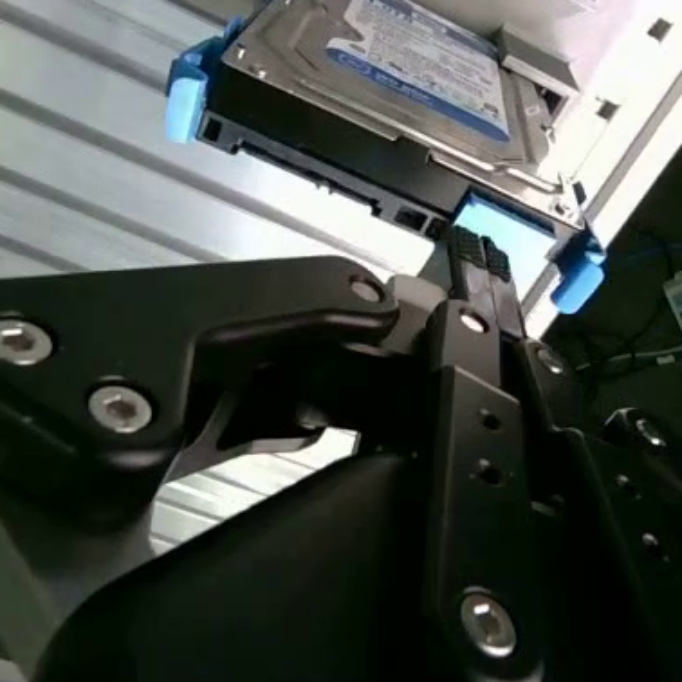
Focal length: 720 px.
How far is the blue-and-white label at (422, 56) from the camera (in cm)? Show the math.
Actual size: about 5.7 cm
Edges: (345, 18), (501, 96)
Apparent size = sqrt((501 - 345)^2 + (96 - 18)^2) = 174 px
Distance from the camera = focal length * actual size / apparent size = 720 * 5.7 / 174 = 23.6 cm
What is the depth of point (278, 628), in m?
0.06
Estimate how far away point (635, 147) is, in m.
0.34
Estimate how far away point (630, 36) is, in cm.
30.6
